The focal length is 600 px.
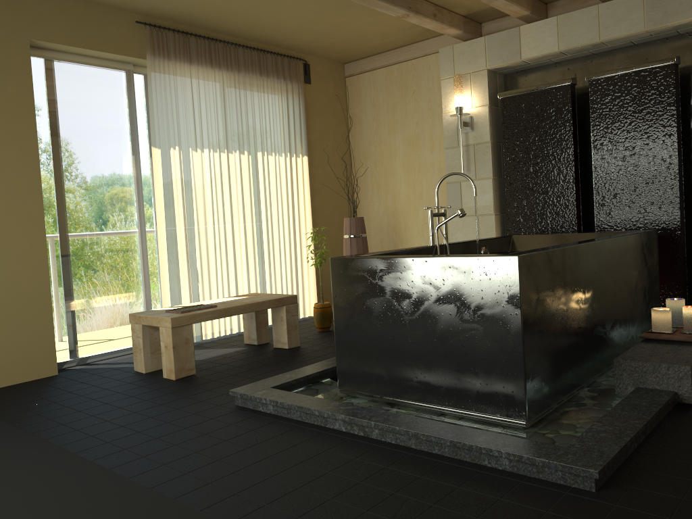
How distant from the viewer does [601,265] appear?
3.22m

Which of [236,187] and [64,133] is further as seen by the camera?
[236,187]

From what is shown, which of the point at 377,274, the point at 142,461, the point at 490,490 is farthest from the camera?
the point at 377,274

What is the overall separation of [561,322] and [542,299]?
0.24m

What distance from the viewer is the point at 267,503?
203 centimetres

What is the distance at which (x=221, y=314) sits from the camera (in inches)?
161

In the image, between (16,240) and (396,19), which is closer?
(16,240)

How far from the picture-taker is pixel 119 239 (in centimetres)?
473

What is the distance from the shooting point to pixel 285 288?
577cm

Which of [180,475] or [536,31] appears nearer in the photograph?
[180,475]

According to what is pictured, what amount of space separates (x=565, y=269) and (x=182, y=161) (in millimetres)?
3277

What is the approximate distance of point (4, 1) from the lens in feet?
13.0

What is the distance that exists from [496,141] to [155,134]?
2.84 metres

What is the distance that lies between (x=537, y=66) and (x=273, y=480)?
4217 millimetres

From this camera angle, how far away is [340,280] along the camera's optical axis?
10.3ft

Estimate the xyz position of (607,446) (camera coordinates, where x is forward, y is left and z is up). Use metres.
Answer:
(2.12, -0.92, -0.69)

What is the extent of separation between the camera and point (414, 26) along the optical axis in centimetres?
540

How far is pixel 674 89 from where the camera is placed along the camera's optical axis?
4.18 m

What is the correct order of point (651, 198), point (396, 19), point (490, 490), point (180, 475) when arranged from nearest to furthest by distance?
1. point (490, 490)
2. point (180, 475)
3. point (651, 198)
4. point (396, 19)

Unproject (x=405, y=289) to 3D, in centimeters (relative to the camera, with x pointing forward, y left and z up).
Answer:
(286, -29, -19)

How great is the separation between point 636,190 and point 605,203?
0.23 m

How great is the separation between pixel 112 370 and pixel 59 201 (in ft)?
4.26

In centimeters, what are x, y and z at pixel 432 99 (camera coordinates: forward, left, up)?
(583, -84, 147)
